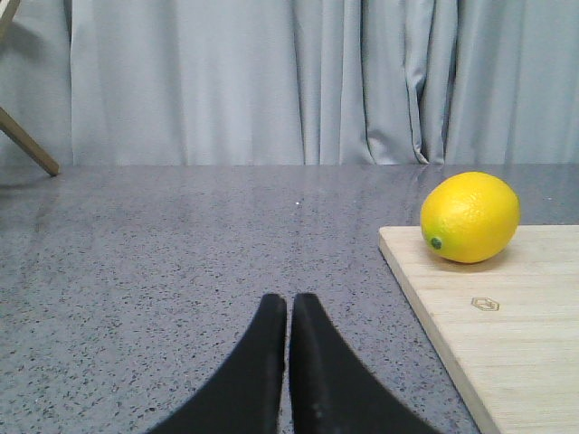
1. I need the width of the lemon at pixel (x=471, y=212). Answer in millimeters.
Approximately 71 mm.
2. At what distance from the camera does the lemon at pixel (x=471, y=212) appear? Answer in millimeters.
That's 323 mm.
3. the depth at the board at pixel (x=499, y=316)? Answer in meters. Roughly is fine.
Looks like 0.28 m.
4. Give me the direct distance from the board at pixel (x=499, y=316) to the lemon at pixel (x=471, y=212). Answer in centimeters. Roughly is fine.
Somewhere around 8 cm.
